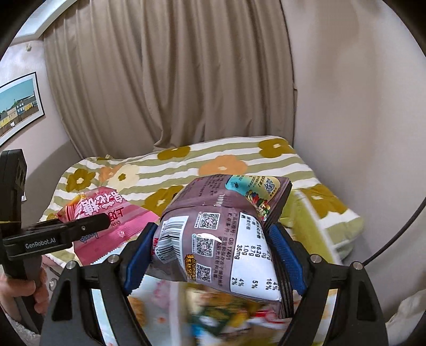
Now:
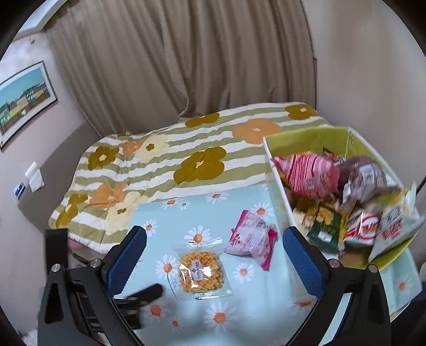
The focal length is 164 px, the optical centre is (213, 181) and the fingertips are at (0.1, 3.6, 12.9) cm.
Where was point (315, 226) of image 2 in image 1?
[204, 309]
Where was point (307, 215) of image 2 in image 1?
[204, 294]
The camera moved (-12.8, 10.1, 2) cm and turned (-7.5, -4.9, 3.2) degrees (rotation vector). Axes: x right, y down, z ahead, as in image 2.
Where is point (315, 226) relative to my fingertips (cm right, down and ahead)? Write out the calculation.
Same point in image 1: (204, 309)
Lens distortion: too large to triangulate
Depth by eye ≈ 19.2 cm
Right of the camera ≈ 14.2 cm
Down from the camera ≈ 6.3 cm
From the fingertips = (right, down, depth) − fingertips = (14.2, 6.3, 19.2) − (0.1, 3.6, 12.9) = (14.1, 2.7, 6.3) cm
Between the fingers? no
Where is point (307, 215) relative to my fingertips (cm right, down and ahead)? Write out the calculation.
Same point in image 1: (204, 294)
Lens distortion: too large to triangulate
Depth by eye ≈ 22.3 cm
Right of the camera ≈ 14.6 cm
Down from the camera ≈ 5.3 cm
From the fingertips = (right, down, depth) − fingertips = (14.6, 5.3, 22.3) − (0.1, 3.6, 12.9) = (14.5, 1.7, 9.4) cm
Between the fingers? no
